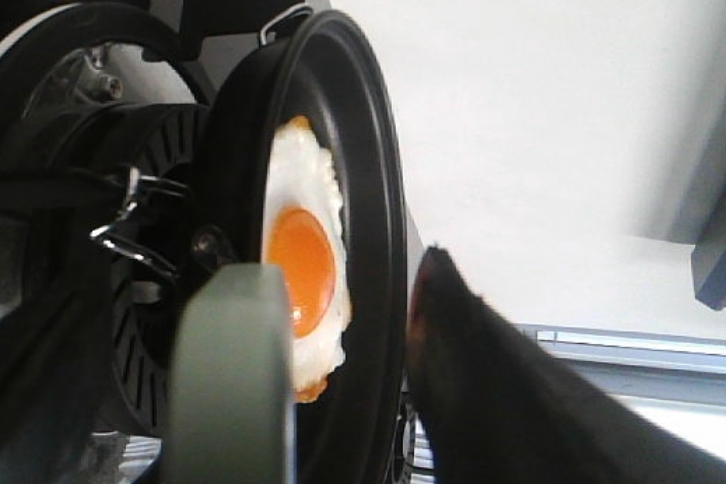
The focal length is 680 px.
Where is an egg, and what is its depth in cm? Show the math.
Position in the image: (304, 203)
Edges: (293, 119), (315, 398)
Size in the image = √((315 − 293)² + (398 − 119)²) = 280 px
Real size ≈ 9.6 cm
Distance = focal length × real size / size in the image = 680 × 9.6 / 280 = 23.3 cm
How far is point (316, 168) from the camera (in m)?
0.244
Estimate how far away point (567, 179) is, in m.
0.687
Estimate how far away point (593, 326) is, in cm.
111.0
